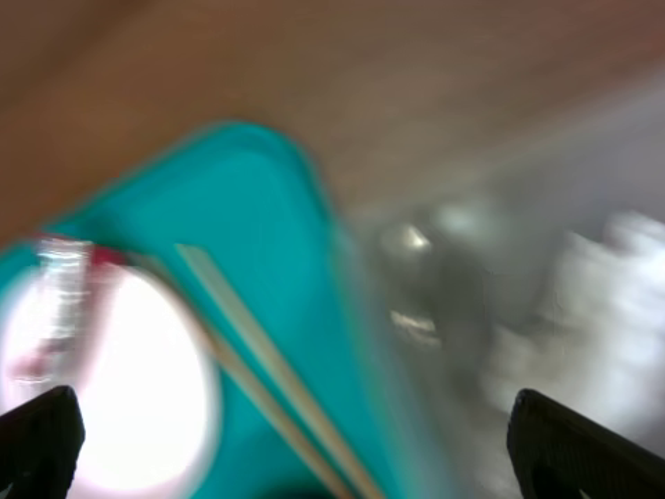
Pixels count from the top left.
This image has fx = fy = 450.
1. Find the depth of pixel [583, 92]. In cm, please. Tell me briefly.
Pixel [583, 92] is at a depth of 24.5 cm.
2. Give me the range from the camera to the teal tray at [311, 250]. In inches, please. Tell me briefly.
Measured from the camera, the teal tray at [311, 250] is 10.9 in away.
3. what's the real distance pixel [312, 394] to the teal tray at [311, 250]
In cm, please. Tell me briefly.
From pixel [312, 394] to the teal tray at [311, 250] it is 8.9 cm.
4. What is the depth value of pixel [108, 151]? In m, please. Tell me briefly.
Looking through the camera, pixel [108, 151] is about 0.306 m away.
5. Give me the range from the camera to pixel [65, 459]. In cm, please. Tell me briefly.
Relative to the camera, pixel [65, 459] sits at a depth of 8.5 cm.
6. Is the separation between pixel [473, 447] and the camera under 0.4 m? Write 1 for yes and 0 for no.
1
